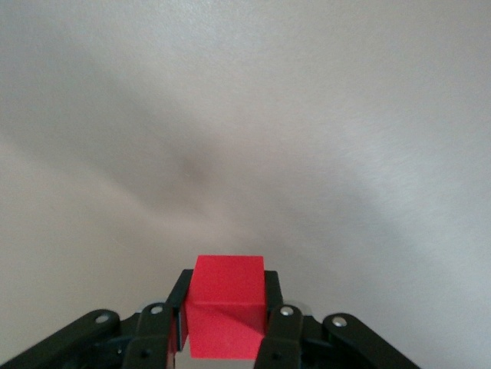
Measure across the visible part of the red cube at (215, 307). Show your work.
Actual span: about 3.4 cm
Edge pixels: (186, 307), (266, 307)
Apparent span = 266 - 186 = 80 px
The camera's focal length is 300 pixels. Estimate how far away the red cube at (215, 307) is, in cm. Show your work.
Depth = focal length * actual span / apparent span = 300 * 3.4 / 80 = 12.8 cm
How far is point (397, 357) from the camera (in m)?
0.090
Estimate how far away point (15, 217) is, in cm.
23.1
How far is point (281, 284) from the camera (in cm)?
24.1
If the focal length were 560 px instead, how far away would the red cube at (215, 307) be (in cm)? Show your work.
Depth = focal length * actual span / apparent span = 560 * 3.4 / 80 = 23.8 cm
